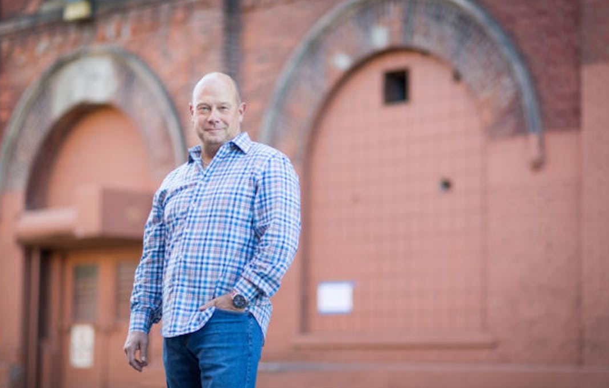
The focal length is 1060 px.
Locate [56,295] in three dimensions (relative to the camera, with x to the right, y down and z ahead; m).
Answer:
(-3.62, 1.48, 15.42)

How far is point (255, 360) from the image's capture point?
166 inches

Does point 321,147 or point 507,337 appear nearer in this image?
point 507,337

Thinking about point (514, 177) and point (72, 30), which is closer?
point (514, 177)

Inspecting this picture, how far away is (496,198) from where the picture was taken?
10866 mm

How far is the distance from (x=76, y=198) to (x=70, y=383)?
300 centimetres

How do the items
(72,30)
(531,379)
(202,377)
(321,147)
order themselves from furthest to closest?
(72,30) → (321,147) → (531,379) → (202,377)

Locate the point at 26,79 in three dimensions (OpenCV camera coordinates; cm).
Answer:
(-408, -168, 1551)

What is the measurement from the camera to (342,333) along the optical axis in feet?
39.5

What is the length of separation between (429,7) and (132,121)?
471cm

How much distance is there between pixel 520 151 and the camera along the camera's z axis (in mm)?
10743

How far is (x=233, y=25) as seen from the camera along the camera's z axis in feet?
43.0

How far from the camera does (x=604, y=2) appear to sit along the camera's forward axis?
10.2 m

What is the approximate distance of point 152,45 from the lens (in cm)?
1408

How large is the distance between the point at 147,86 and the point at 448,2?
14.7ft

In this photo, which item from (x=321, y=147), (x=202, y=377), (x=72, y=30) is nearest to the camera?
(x=202, y=377)

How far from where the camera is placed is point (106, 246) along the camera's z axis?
14.9m

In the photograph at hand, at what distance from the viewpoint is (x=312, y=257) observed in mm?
12404

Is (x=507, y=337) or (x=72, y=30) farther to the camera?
(x=72, y=30)

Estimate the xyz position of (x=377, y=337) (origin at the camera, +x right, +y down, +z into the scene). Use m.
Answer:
(0.80, 1.57, 11.58)

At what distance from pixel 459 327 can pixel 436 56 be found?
116 inches

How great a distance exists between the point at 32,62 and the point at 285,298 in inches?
230

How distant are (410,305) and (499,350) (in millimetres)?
1237
